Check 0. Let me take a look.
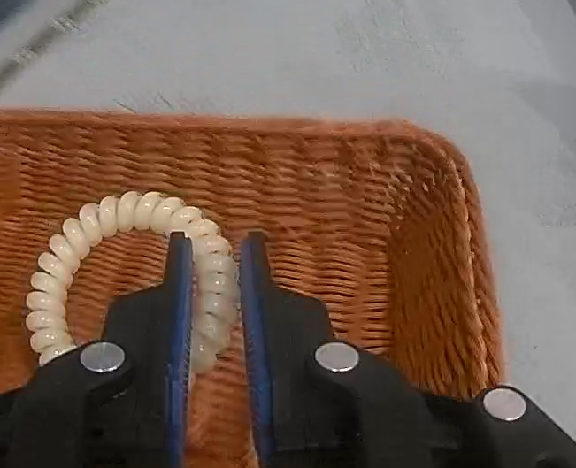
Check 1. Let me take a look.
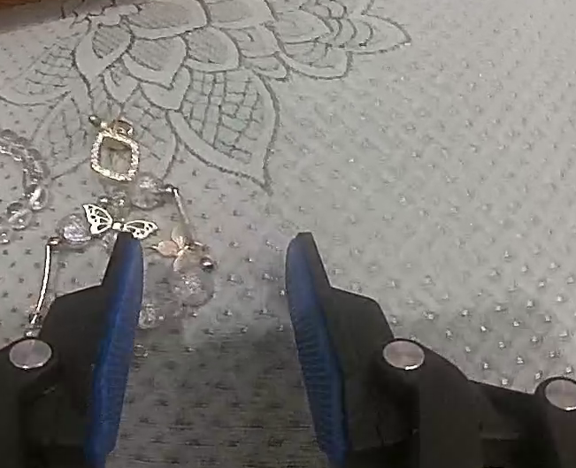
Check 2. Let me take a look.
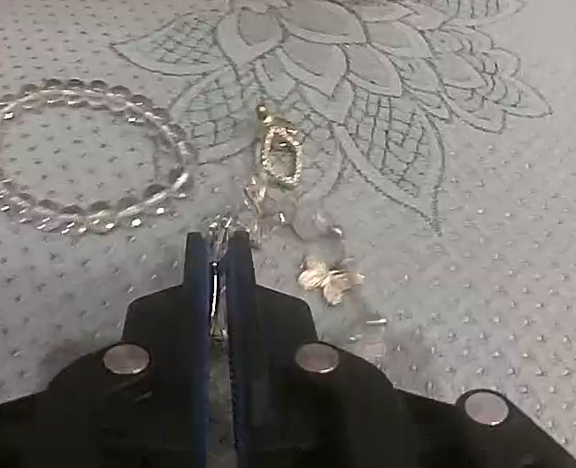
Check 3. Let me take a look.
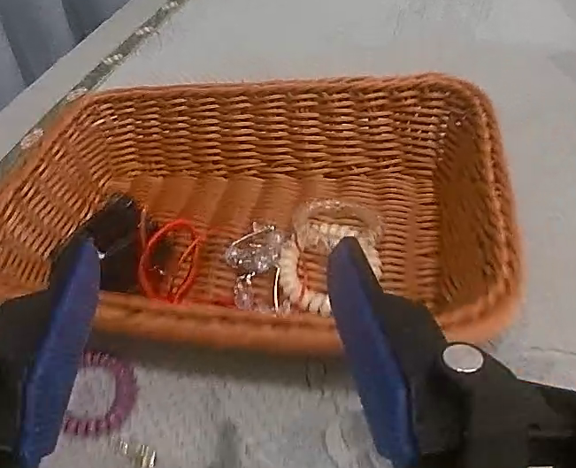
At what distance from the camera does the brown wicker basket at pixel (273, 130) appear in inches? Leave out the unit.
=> 14.2
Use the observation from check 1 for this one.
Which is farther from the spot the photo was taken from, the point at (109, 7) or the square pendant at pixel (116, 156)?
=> point at (109, 7)
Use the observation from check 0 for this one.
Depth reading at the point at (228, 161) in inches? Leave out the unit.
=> 11.1
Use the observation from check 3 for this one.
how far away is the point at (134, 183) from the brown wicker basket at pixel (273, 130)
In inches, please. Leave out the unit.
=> 4.4
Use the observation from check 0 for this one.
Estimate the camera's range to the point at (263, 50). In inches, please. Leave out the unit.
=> 18.8
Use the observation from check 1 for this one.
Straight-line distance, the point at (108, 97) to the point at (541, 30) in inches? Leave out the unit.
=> 6.0
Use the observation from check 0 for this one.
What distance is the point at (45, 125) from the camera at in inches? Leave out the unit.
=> 11.4
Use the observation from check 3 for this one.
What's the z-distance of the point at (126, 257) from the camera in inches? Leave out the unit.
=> 10.8
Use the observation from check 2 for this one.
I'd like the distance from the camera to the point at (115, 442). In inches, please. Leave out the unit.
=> 2.8
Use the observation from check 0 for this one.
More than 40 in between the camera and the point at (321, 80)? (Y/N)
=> N
